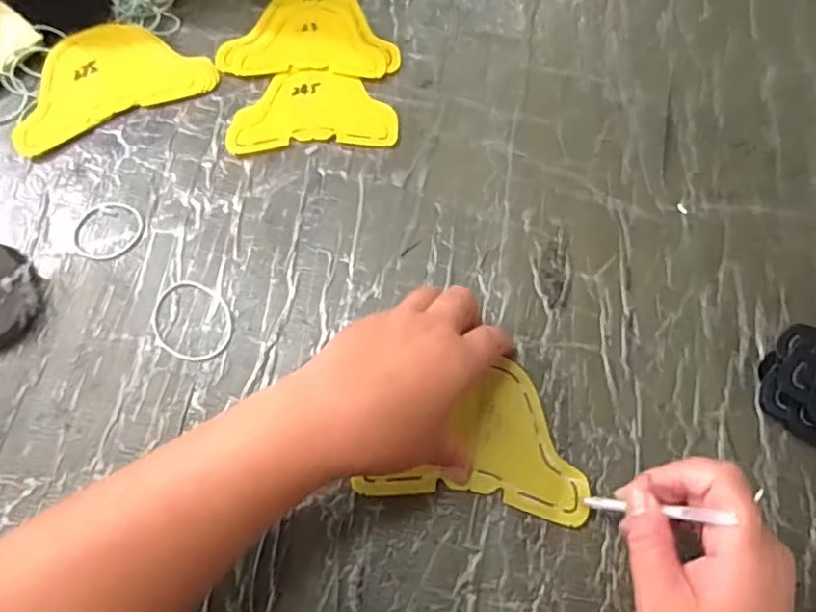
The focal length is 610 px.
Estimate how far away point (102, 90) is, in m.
0.48
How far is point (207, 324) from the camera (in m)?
0.41
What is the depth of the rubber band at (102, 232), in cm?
44.1
